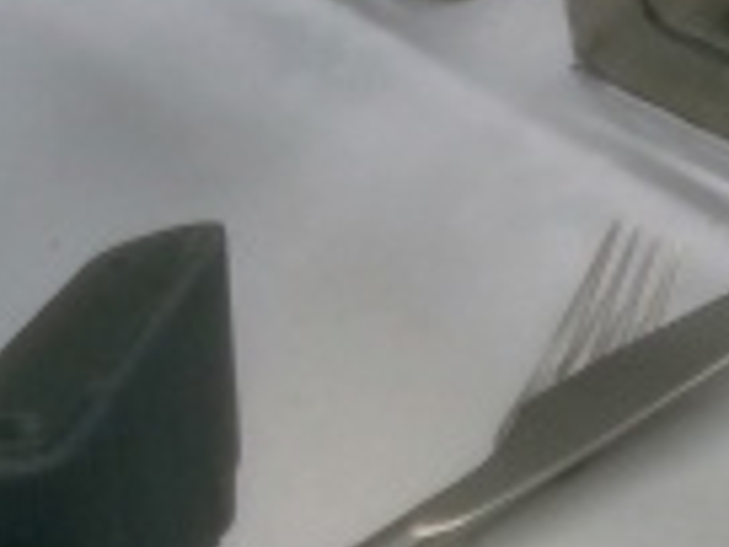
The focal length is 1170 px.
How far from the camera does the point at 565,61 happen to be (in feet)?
1.106

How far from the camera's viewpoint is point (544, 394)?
0.254m

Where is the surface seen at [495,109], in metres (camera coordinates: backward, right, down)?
(-0.331, 0.038, -0.047)

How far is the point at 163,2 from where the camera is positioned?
405mm

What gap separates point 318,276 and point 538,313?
6.1 centimetres

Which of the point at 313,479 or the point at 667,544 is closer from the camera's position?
the point at 667,544

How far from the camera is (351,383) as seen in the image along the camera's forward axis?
0.933ft

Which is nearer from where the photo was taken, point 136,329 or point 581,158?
point 136,329

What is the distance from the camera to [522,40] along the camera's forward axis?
13.72 inches

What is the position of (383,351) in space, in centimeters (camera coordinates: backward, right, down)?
(-28.8, 0.6, 1.9)

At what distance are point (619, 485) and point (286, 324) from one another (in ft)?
0.317

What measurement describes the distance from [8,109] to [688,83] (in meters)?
0.219

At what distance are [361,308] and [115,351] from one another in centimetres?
21.7

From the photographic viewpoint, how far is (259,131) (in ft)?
1.150

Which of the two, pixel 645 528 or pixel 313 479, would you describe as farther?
pixel 313 479

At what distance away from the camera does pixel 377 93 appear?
13.71 inches

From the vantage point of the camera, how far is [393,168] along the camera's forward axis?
327 millimetres

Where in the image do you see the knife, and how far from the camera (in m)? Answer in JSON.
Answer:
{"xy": [619, 394], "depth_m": 0.245}
